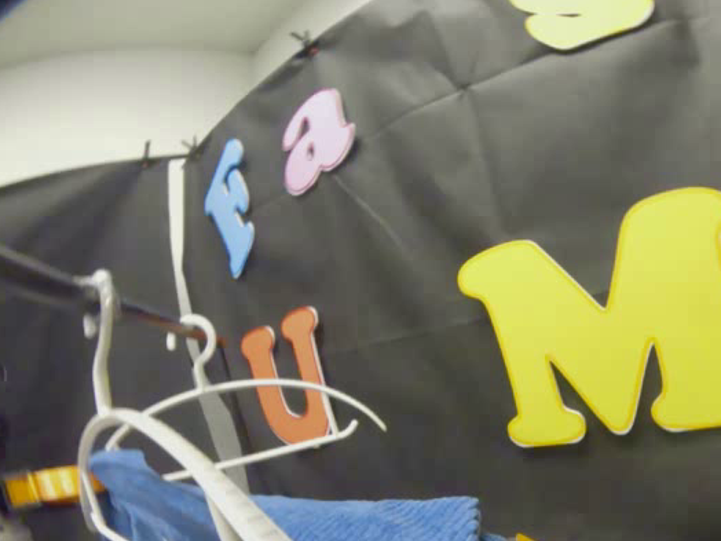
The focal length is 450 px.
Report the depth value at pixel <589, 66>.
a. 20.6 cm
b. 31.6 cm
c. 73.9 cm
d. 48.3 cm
d
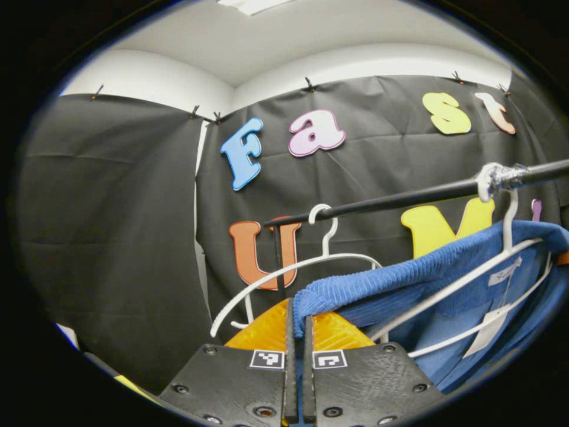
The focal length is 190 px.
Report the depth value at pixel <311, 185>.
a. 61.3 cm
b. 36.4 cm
a
